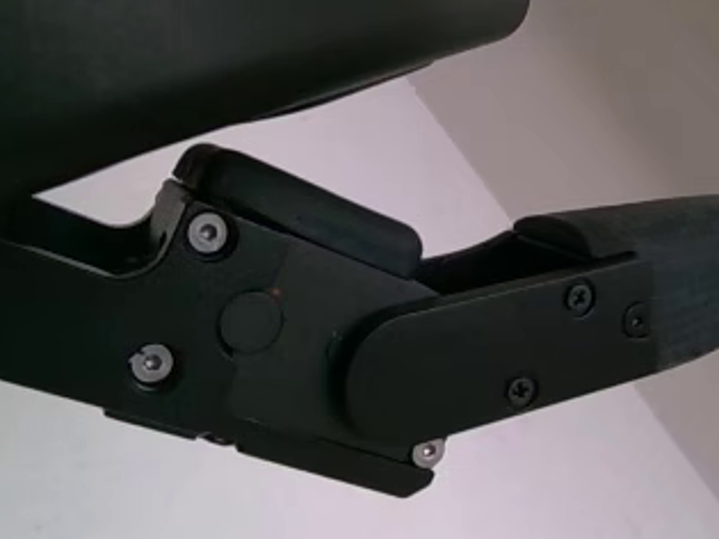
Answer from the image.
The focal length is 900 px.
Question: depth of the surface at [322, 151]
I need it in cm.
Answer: 36.9cm

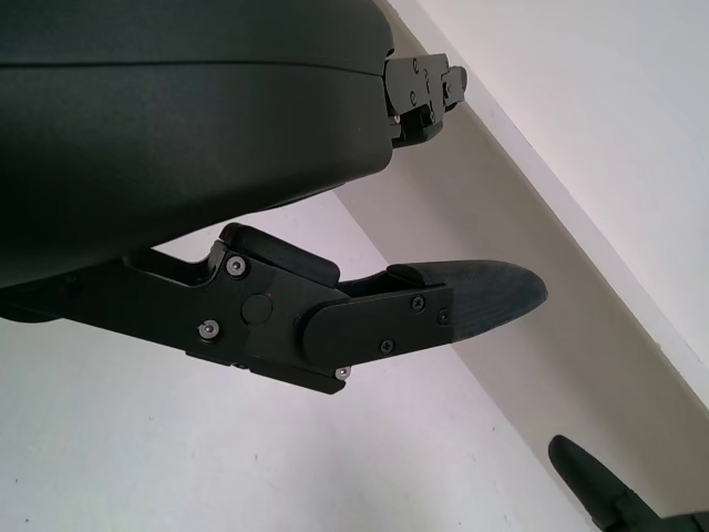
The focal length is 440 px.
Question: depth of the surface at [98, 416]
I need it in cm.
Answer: 18.1cm

